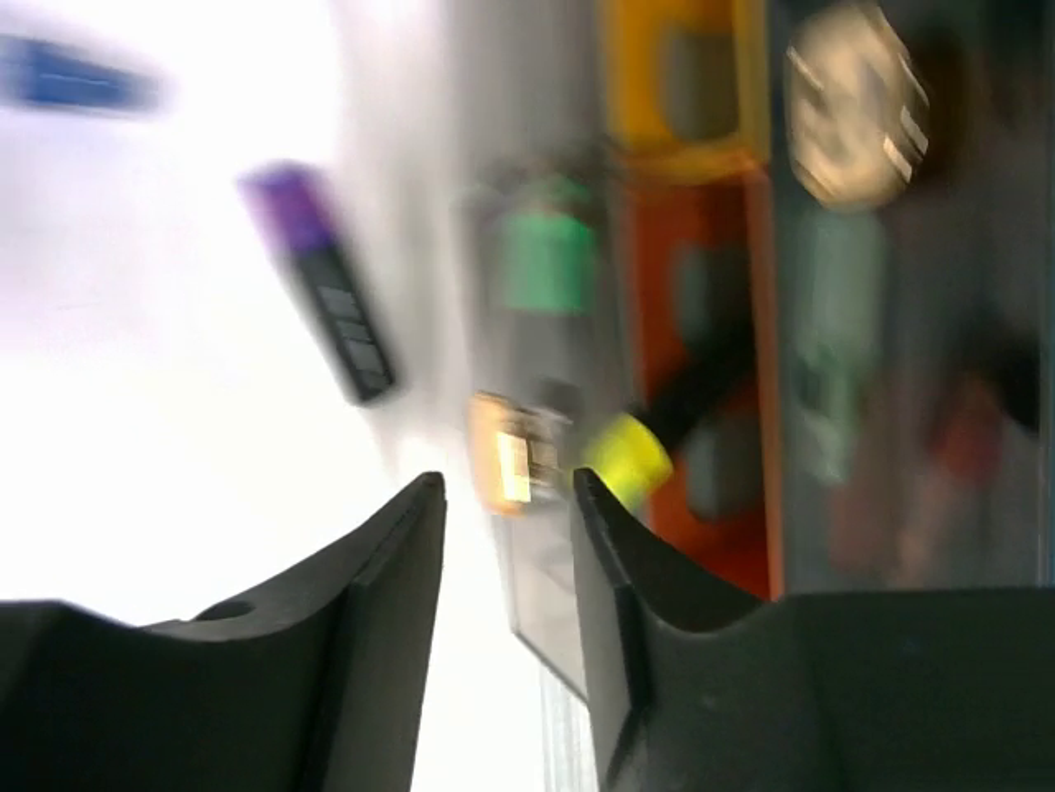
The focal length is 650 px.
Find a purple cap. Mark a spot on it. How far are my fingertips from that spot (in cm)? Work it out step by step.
Where the fingertips would meet: pixel (507, 485), depth ≈ 14.9 cm
Purple cap: pixel (284, 190), depth ≈ 26.6 cm
Ahead = object depth - fingertip depth = 26.6 - 14.9 = 11.7 cm
Right of the fingertips ≈ -9.6 cm
Down from the fingertips ≈ -10.5 cm
Distance = √(ahead² + right² + down²) = √(11.7² + (-9.6)² + (-10.5)²) = 18.4 cm
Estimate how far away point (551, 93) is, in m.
0.30
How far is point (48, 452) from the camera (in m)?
0.25
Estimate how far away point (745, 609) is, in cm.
7.1
